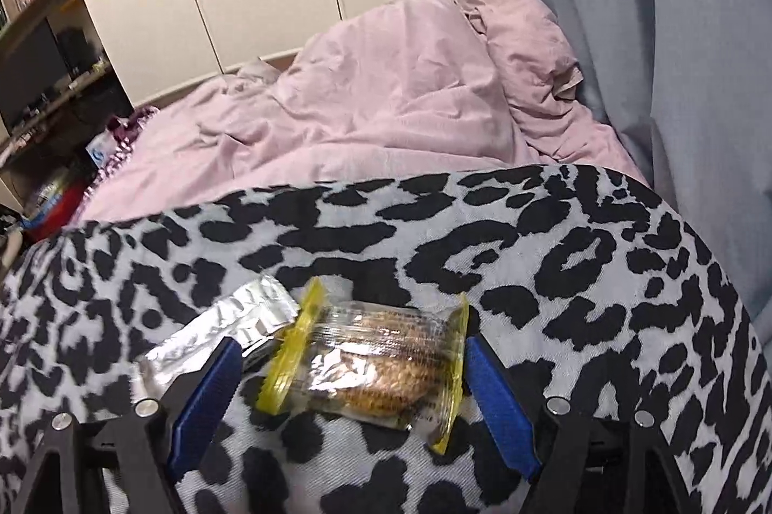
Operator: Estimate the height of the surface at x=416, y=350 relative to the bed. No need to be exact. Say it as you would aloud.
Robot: Twenty-two millimetres.
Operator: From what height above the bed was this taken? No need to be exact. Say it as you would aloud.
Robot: One hundred twenty-seven millimetres.
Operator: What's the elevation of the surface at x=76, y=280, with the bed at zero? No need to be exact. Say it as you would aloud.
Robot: Zero millimetres.
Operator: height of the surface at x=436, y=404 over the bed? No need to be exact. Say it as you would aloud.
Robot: Sixteen millimetres.
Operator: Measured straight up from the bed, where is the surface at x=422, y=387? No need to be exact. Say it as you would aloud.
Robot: Nineteen millimetres.
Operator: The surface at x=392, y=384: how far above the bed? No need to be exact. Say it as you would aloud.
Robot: Twenty-two millimetres.
